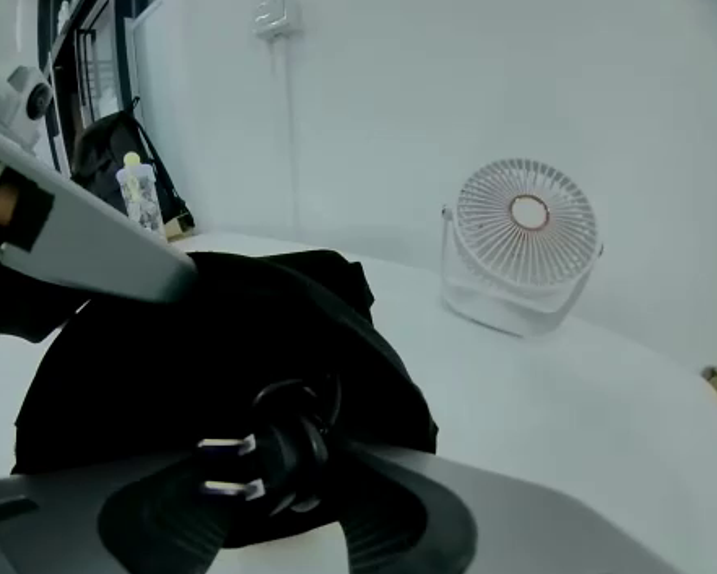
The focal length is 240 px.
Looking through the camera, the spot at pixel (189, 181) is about 62.1 centimetres away.
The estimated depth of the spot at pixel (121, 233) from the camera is 5.4 centimetres.
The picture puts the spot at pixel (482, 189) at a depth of 25.4 centimetres.
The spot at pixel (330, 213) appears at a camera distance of 53.4 centimetres.
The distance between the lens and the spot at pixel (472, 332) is 26.5 centimetres.
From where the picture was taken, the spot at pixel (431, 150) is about 42.3 centimetres away.
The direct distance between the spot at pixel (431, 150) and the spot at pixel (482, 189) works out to 21.8 centimetres.
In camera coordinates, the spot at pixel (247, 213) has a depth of 60.6 centimetres.
